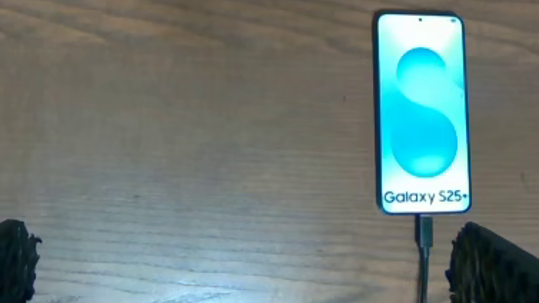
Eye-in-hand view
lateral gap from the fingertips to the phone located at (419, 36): right 13.8 cm
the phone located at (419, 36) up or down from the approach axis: down
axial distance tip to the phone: 27.8 cm
